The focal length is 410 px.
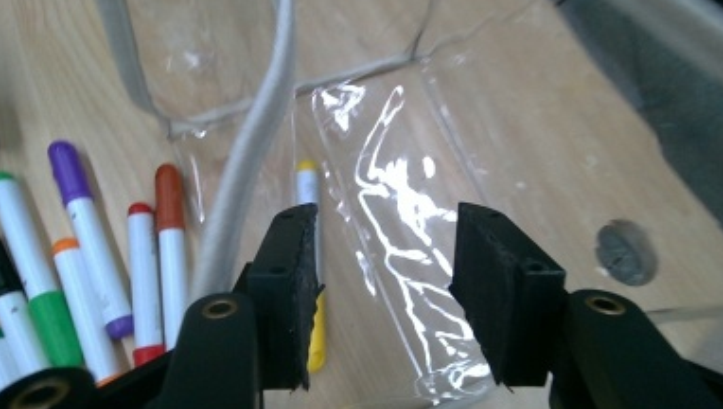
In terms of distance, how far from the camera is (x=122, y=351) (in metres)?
0.236

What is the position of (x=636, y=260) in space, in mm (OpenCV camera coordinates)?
(203, 41, 306)

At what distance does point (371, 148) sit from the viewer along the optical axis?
0.306 metres

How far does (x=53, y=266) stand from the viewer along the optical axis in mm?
246

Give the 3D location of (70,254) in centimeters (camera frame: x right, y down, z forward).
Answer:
(-17.2, 3.0, 23.8)

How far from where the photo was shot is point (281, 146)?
0.296 m

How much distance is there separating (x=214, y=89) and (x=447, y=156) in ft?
0.595

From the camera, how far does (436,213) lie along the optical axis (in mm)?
296

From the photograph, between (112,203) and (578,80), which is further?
(578,80)

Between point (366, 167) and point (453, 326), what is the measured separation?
12.4cm

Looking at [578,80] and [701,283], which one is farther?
[578,80]

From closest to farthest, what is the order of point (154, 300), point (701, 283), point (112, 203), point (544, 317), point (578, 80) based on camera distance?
point (544, 317), point (154, 300), point (112, 203), point (701, 283), point (578, 80)

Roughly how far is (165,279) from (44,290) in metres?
0.066

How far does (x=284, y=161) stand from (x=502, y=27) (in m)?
0.231

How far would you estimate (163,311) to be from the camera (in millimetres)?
238

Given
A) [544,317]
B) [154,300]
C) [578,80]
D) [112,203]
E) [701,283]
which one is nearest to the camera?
[544,317]

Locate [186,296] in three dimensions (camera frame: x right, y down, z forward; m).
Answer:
(-0.105, 0.055, 0.243)

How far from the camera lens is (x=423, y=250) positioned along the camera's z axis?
285 mm

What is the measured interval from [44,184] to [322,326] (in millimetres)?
204

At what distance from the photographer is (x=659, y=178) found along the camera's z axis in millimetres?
334

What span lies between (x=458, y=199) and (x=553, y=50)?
17.7cm

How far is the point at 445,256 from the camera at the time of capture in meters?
0.286
